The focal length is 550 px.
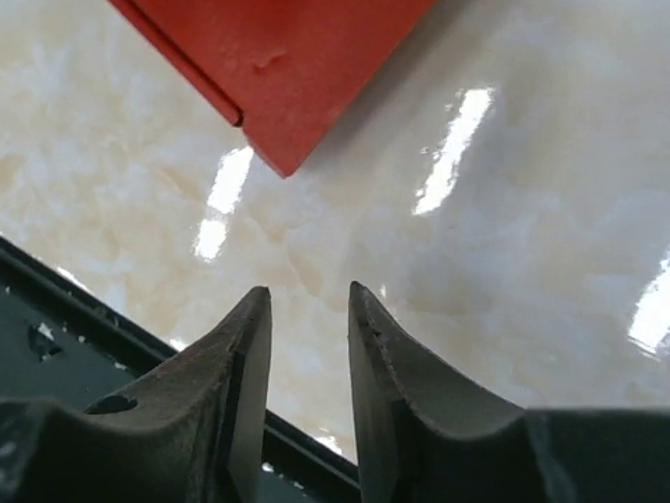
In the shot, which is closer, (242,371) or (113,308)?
(242,371)

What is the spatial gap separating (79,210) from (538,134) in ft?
0.601

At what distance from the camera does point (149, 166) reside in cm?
21.3

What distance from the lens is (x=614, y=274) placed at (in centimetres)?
16.1

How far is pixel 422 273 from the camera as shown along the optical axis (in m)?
0.181

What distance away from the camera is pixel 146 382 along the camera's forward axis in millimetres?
84

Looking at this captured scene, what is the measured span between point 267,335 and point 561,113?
0.342ft

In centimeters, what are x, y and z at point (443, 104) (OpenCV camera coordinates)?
(3.3, -4.6, 16.9)

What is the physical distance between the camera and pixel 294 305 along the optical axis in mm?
201

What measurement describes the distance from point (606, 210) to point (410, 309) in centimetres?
6.7

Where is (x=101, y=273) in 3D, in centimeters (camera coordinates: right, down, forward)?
(-9.9, 0.9, 23.2)

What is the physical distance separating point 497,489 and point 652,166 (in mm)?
140

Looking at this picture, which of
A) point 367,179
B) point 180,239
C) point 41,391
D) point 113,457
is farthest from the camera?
point 41,391

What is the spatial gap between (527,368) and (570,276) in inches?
1.28

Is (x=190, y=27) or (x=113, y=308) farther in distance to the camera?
(x=113, y=308)

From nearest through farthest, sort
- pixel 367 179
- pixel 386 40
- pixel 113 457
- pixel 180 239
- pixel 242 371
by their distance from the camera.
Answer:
pixel 113 457 < pixel 242 371 < pixel 386 40 < pixel 367 179 < pixel 180 239

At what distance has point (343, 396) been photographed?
0.658ft

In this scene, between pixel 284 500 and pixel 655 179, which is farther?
pixel 284 500

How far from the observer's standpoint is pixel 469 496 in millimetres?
49

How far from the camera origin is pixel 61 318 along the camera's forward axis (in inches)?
9.66

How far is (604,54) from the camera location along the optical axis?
15.1 centimetres

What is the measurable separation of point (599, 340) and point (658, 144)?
5.9cm

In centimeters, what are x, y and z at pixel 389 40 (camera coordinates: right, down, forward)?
(1.5, -5.8, 14.8)
